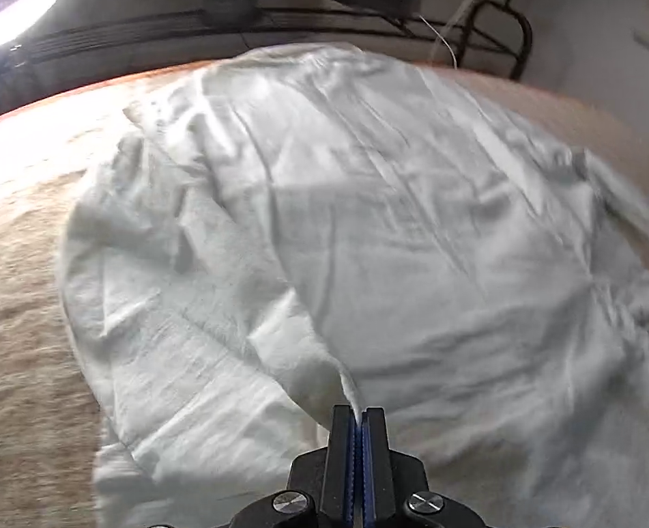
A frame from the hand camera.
I'd like the distance from the camera to the surface at (353, 186). A rough figure will do. 12 in.
In three-dimensional space, how far apart are the surface at (618, 157) and the surface at (328, 248)? A rough figure will do. 20 in.
What's the as-the-crow-flies distance from the surface at (353, 186) to the surface at (200, 397)? A rough figure will do. 7 in.
How far off is the surface at (476, 457) from the surface at (314, 279)? A rough figure will do. 5 in.
Tell me how far into the scene the surface at (426, 382) sits, measured from the camera. A rough figure will do. 8 in.
Let me know the depth of the surface at (328, 248). A rough figure will do. 10 in.
What's the range from the camera to the surface at (314, 279)? A rough figure will do. 10 in.
The surface at (618, 157) and the surface at (476, 457): which one is nearer to the camera? The surface at (476, 457).
